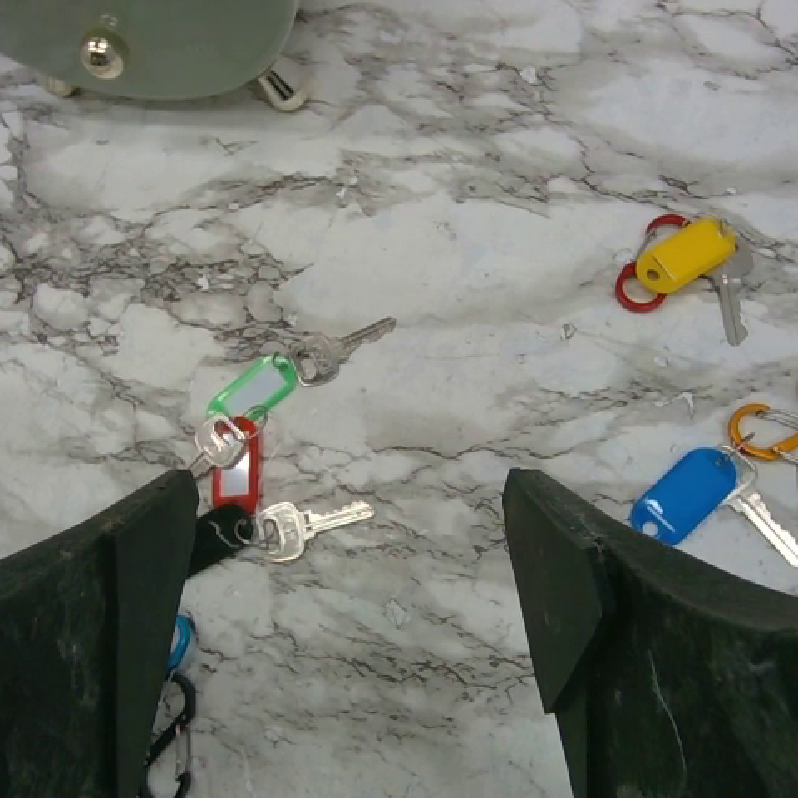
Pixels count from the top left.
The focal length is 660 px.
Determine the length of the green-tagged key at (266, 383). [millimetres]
39 millimetres
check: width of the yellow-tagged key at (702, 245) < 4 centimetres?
Yes
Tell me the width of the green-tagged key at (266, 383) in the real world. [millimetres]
22 millimetres
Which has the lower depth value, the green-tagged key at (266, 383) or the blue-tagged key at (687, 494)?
The blue-tagged key
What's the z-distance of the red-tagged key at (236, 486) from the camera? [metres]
0.298 metres
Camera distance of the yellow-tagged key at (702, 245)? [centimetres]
28.6 centimetres
